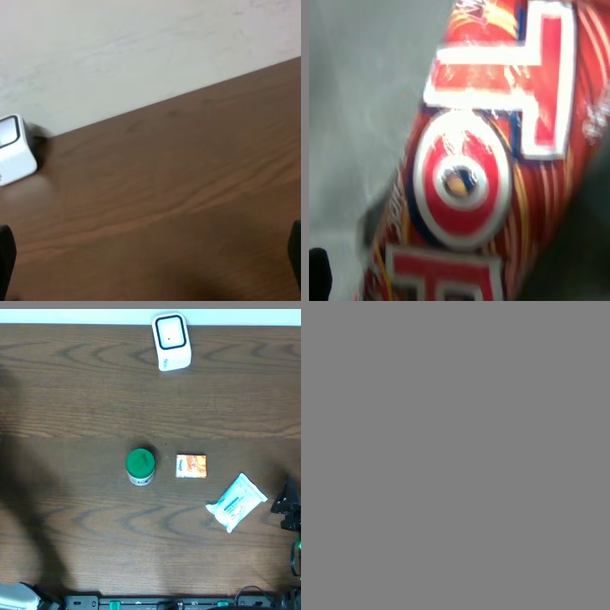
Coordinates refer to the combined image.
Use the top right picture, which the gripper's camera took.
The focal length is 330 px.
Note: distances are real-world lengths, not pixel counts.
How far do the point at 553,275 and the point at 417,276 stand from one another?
0.04 meters

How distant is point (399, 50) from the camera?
3.61 inches

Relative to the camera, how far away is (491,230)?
0.08 metres

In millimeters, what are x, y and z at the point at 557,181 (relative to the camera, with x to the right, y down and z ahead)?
(23, 7, 75)

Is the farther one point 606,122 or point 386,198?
point 386,198

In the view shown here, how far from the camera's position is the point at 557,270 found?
3.82 inches

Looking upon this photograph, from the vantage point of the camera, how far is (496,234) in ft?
0.26

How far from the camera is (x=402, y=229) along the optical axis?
8.5 centimetres

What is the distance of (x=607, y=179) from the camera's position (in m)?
0.09

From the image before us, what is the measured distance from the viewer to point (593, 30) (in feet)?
0.22

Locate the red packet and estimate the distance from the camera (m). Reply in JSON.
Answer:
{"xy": [490, 171], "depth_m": 0.075}

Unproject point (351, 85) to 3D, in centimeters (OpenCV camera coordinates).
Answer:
(-3.1, -1.9, 9.7)

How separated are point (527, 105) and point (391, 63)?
0.140 ft

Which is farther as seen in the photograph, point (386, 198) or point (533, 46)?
point (386, 198)

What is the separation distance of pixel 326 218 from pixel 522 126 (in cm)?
7.3

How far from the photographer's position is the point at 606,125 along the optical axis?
0.240 ft
